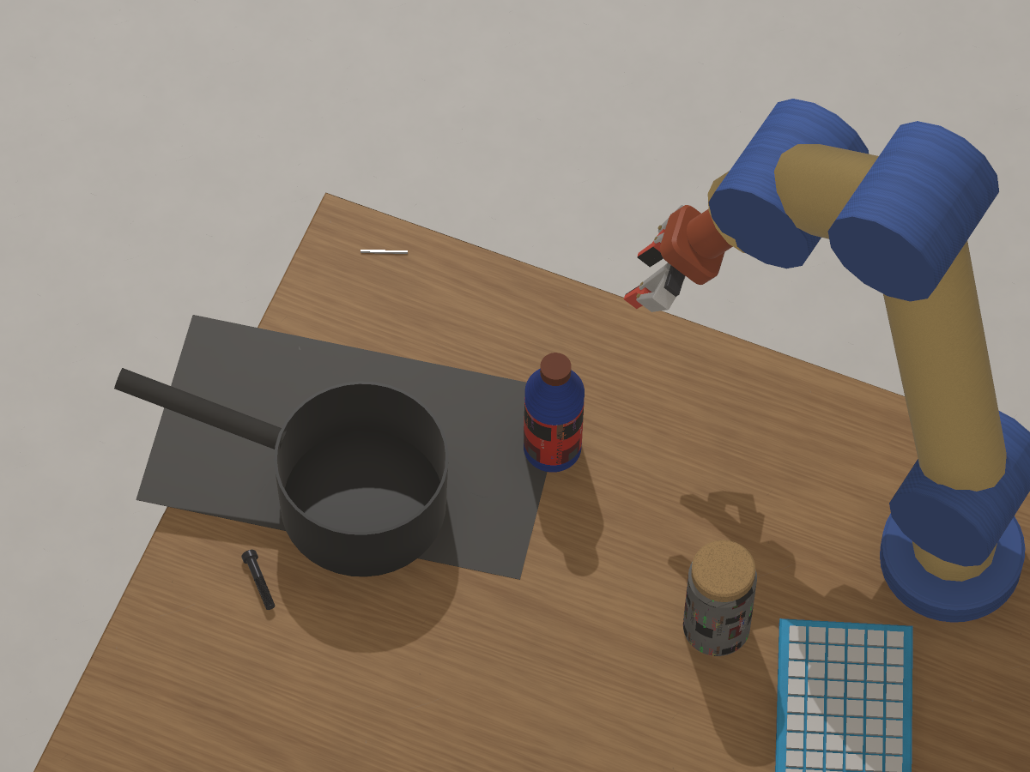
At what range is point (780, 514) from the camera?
161.07 inches

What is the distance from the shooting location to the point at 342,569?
159.09 inches

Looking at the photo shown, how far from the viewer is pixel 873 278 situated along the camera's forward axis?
3609mm

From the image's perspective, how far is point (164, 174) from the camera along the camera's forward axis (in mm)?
5088

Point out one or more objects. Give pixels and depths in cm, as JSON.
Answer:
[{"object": "pot", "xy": [342, 469], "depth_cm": 410.5}, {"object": "bottle", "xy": [554, 415], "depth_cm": 401.0}]

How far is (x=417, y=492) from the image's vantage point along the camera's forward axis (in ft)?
13.428

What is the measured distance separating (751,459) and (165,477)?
23.04 inches

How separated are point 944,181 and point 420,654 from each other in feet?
2.567

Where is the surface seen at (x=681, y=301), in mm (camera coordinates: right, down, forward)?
(203, -103, 5008)

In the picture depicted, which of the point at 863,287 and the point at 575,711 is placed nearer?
the point at 575,711

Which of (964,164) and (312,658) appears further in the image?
(312,658)

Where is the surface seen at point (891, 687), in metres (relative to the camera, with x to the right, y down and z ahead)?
(0.364, 0.291, 3.981)

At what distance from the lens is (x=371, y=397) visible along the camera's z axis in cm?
407.0

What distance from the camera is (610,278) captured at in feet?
16.479

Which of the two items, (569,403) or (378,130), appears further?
(378,130)

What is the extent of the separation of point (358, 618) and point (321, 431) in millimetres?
200

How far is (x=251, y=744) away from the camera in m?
3.962

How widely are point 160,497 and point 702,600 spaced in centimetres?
56.5
